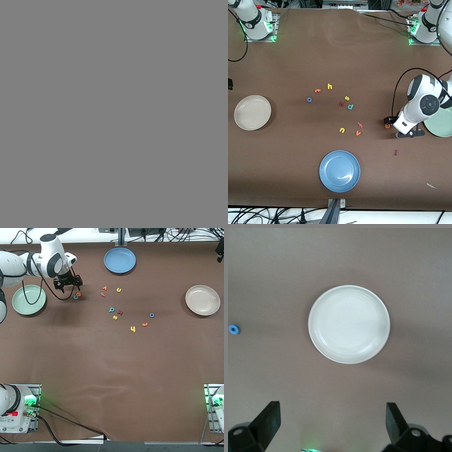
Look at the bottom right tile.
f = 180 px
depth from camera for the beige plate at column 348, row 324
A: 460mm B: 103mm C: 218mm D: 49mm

A: 460mm

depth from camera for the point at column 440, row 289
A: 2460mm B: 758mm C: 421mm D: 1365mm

C: 421mm

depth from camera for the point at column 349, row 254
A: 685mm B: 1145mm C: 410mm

C: 410mm

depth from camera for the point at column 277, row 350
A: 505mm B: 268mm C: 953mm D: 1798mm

A: 505mm

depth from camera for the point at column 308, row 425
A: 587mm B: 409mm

A: 587mm

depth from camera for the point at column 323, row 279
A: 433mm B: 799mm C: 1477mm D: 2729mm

A: 433mm

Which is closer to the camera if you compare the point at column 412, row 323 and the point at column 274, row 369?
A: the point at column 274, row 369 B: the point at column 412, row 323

B: the point at column 412, row 323

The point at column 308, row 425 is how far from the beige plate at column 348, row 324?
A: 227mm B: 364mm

B: 364mm

